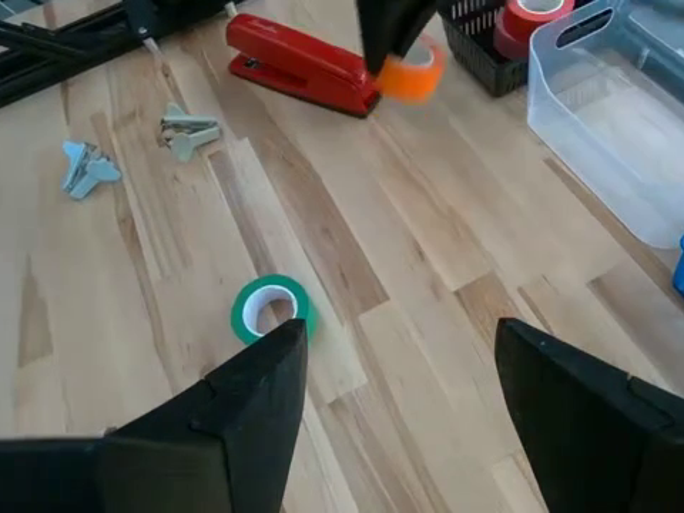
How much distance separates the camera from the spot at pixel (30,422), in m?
0.38
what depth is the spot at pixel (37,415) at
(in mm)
379
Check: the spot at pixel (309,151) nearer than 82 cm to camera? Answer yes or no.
yes
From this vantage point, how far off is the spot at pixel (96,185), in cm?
49
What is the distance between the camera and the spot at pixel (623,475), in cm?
6
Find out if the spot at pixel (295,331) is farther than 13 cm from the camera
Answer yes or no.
no
